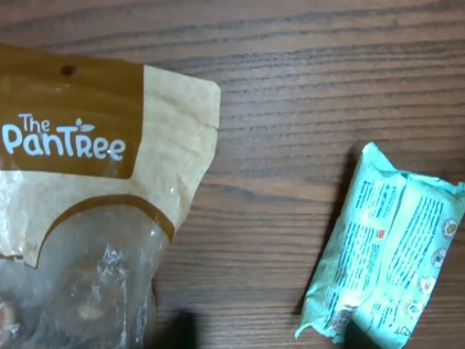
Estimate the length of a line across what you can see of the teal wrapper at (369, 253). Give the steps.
Physical span ≈ 7.4 cm
Edge pixels: (329, 237), (436, 280)
Span in the image = sqrt((436 - 329)^2 + (280 - 237)^2) = 115 px
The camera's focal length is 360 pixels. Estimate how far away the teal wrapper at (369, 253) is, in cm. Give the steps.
Depth = focal length * physical span / span in the image = 360 * 7.4 / 115 = 23.2 cm
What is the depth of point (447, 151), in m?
0.245
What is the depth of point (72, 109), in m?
0.167
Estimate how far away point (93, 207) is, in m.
0.168
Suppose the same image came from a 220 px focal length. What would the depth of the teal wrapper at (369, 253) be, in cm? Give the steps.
Depth = focal length * physical span / span in the image = 220 * 7.4 / 115 = 14.2 cm
